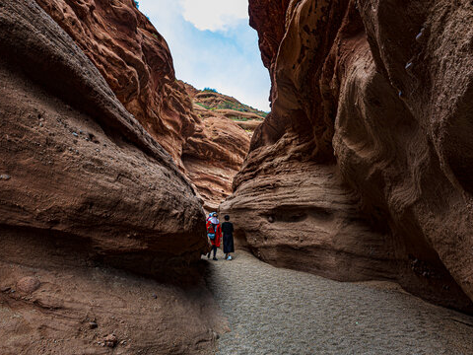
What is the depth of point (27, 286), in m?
1.983
